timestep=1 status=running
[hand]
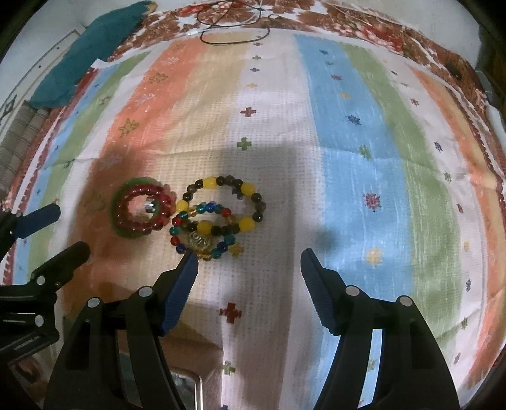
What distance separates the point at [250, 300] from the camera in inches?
around 6.0 inches

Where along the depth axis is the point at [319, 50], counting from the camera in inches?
around 11.7 inches

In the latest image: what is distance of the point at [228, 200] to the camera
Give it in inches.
around 7.4 inches

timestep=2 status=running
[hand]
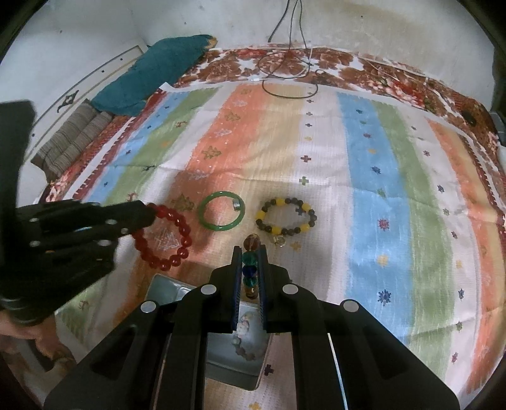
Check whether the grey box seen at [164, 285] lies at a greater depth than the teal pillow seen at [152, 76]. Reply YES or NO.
NO

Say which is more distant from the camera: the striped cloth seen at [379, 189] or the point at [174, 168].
the point at [174, 168]

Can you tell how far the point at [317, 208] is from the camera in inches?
around 11.3 inches

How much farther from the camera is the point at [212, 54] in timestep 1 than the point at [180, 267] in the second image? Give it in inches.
1.6 inches

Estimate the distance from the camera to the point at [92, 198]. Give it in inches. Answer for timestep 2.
around 14.4 inches

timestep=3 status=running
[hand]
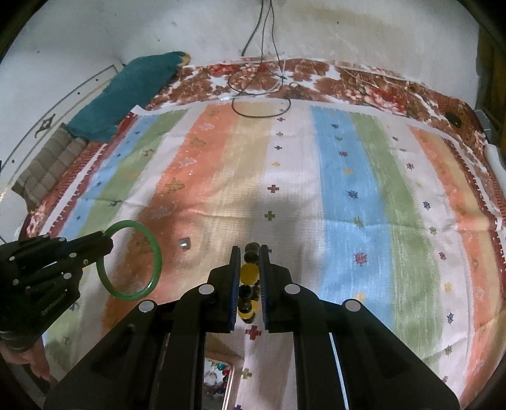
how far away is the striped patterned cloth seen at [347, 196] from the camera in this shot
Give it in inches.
around 12.0 inches

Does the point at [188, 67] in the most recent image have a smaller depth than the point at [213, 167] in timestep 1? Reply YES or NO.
NO

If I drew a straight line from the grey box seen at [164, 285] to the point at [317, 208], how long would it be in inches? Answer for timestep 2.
around 9.3 inches

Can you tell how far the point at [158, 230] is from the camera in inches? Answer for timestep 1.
around 7.1 inches

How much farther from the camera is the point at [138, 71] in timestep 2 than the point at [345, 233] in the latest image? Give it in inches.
12.3 inches

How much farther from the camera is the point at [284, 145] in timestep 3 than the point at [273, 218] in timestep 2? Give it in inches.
4.3 inches

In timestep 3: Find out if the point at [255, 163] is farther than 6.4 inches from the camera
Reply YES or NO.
YES

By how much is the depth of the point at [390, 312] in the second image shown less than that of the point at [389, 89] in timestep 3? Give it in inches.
13.5 inches

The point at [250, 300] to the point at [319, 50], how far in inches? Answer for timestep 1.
around 18.2 inches

